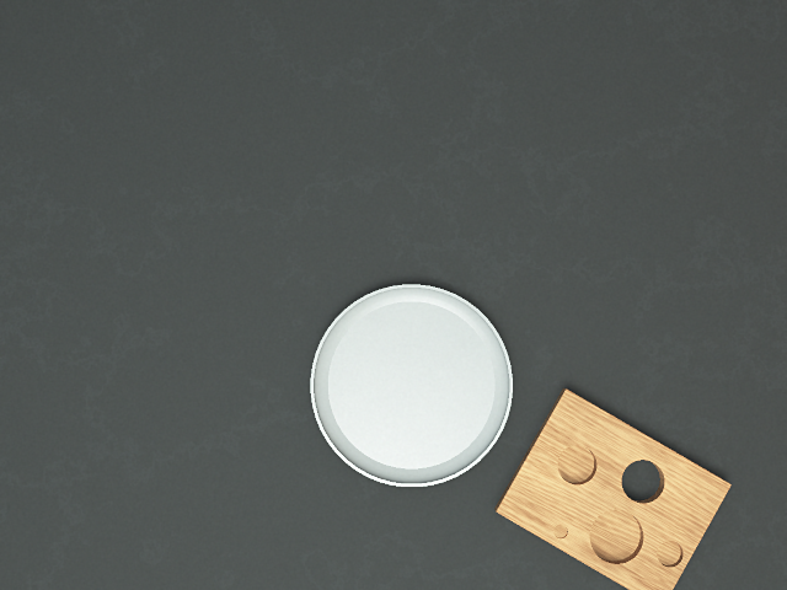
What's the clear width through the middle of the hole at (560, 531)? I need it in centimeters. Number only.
1.2
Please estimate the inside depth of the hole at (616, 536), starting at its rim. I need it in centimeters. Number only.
1.1
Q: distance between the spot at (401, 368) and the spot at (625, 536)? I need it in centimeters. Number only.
23.9
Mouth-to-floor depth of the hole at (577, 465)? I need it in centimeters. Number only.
1.1
